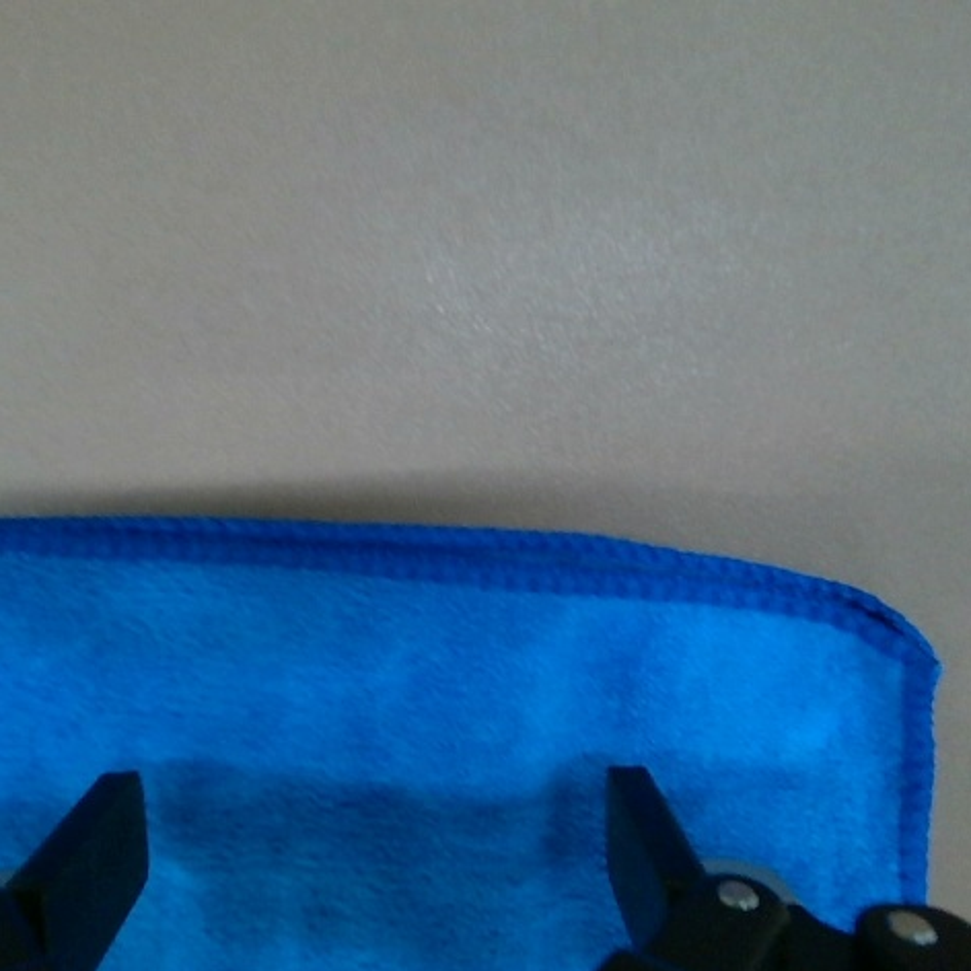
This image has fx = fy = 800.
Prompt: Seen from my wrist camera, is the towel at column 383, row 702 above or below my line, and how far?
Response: 0.9 in up

